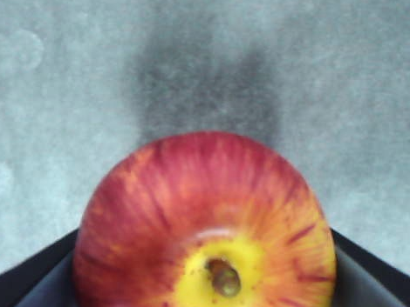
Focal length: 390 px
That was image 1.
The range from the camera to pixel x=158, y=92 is 6.0 in.
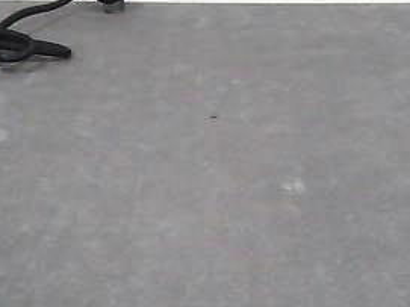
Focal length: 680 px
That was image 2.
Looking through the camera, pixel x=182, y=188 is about 16.0 in away.
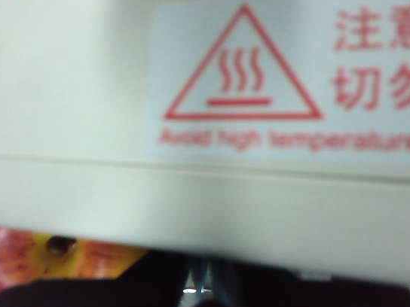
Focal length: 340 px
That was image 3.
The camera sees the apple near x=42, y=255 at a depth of 5.0 in.
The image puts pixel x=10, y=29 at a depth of 3.4 in.
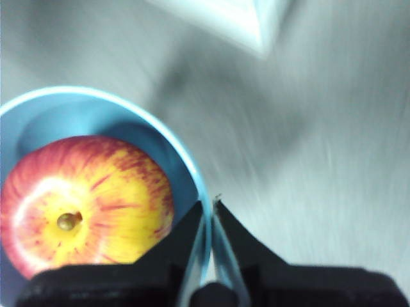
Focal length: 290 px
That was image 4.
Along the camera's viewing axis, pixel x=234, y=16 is 8.4 in out.
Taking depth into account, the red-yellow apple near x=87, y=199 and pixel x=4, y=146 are 2.2 in apart.
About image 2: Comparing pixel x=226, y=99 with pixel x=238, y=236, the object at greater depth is pixel x=226, y=99.
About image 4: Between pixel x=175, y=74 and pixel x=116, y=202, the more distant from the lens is pixel x=175, y=74.
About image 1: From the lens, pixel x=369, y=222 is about 6.0 in away.
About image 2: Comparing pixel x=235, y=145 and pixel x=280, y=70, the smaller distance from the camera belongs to pixel x=235, y=145.
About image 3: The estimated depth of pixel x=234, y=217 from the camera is 2.7 in.
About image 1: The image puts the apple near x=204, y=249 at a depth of 3.5 in.
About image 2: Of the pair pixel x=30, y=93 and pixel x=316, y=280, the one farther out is pixel x=30, y=93.
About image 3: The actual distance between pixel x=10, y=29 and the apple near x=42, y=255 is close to 3.2 in.
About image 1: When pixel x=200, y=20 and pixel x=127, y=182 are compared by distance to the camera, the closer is pixel x=127, y=182.
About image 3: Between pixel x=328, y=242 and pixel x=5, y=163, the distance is 3.1 in.
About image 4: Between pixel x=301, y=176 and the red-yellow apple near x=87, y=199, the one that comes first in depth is the red-yellow apple near x=87, y=199.
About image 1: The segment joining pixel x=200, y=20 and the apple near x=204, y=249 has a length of 3.6 in.
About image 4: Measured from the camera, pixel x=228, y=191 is 9.2 in away.
